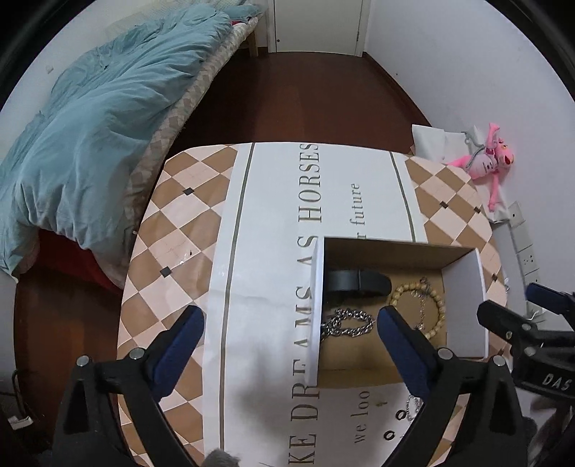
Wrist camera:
At which pixel can you see a checkered table, and how far away, in m? It may not be in the frame, in which case answer "unknown".
column 173, row 252, 0.252 m

Give the depth of the spot at pixel column 380, row 218 relative to the camera.
0.269 m

Which is closest to the camera between the spot at pixel column 432, row 316 and the spot at pixel column 348, row 161?
the spot at pixel column 432, row 316

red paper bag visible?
no

